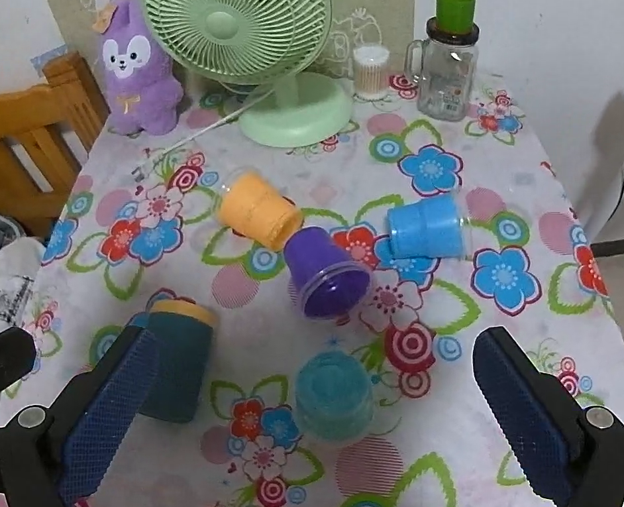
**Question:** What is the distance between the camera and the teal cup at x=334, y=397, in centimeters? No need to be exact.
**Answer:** The teal cup at x=334, y=397 appears at a camera distance of 28 centimeters.

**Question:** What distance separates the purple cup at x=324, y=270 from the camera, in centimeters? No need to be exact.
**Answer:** The purple cup at x=324, y=270 has a depth from the camera of 35 centimeters.

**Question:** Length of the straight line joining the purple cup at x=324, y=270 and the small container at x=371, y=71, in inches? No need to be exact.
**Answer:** Taking depth into account, the purple cup at x=324, y=270 and the small container at x=371, y=71 are 14 inches apart.

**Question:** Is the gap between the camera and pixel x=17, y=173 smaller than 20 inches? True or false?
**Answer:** False.

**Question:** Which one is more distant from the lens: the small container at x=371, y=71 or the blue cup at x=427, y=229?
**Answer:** When the small container at x=371, y=71 and the blue cup at x=427, y=229 are compared by camera distance, the farther is the small container.

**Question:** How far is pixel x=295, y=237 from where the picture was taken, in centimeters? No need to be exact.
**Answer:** The range from the camera to pixel x=295, y=237 is 40 centimeters.

